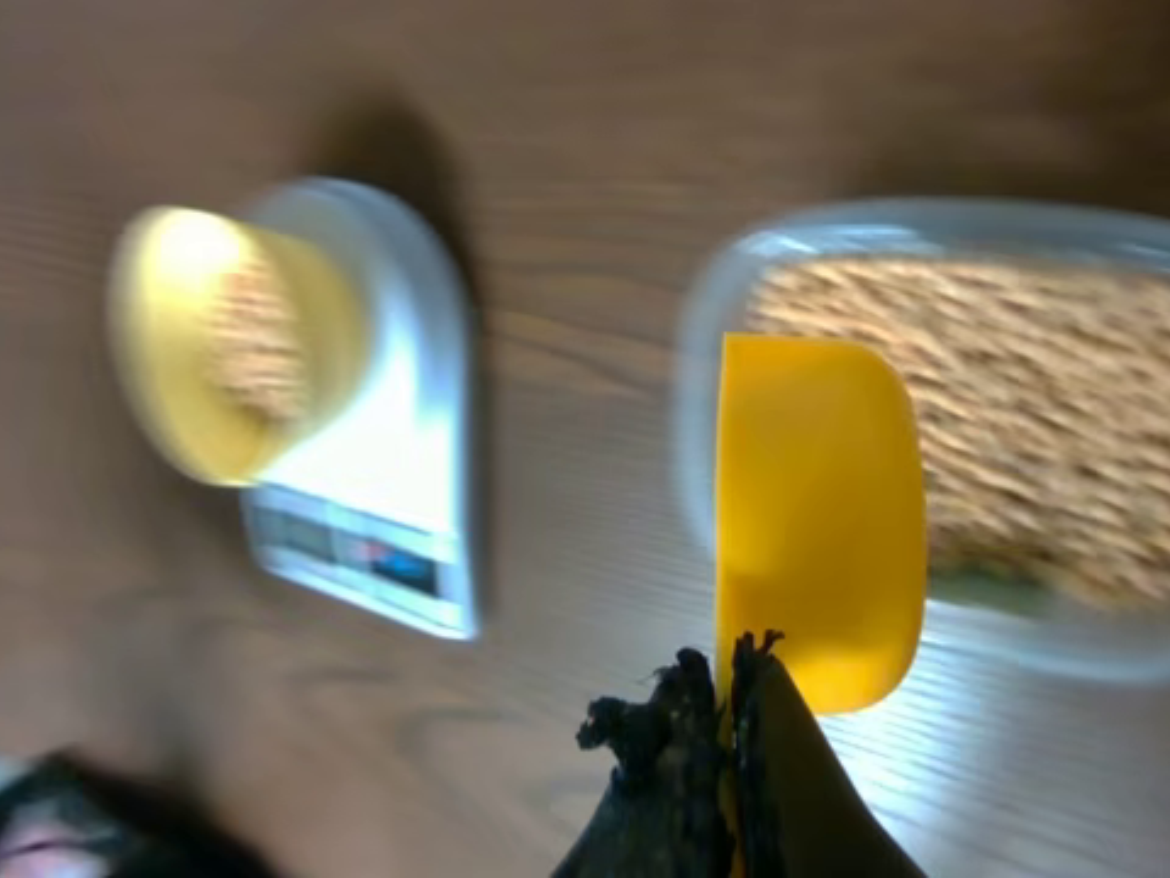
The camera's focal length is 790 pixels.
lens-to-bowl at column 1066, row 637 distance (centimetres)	21.2
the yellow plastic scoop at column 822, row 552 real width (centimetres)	3.1
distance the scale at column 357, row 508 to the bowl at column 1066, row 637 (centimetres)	33.9
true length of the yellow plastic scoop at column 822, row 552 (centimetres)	5.6
